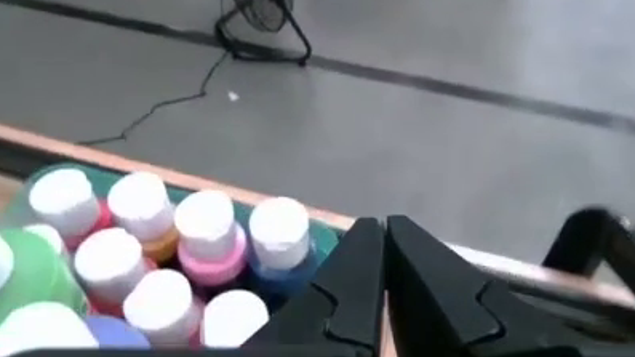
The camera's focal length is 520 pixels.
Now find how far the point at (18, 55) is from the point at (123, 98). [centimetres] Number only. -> 50.5
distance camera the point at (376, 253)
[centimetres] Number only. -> 8.5
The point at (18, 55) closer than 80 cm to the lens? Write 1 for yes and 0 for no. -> 0
